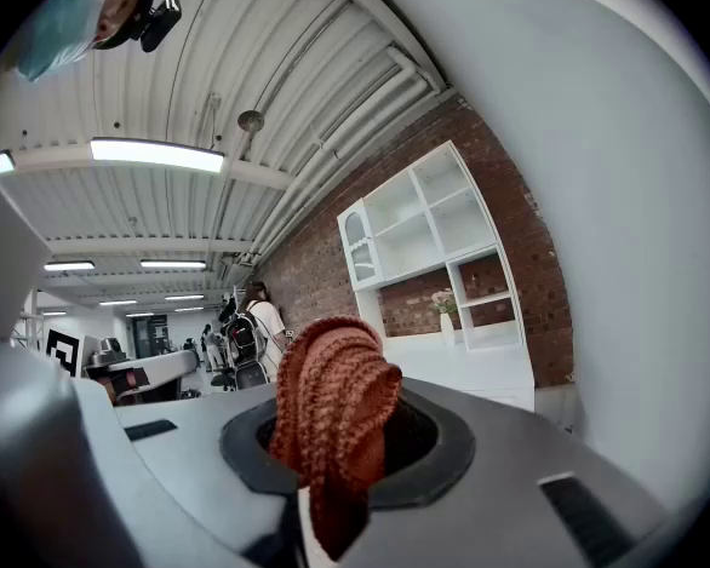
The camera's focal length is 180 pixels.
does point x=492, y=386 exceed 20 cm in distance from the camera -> yes
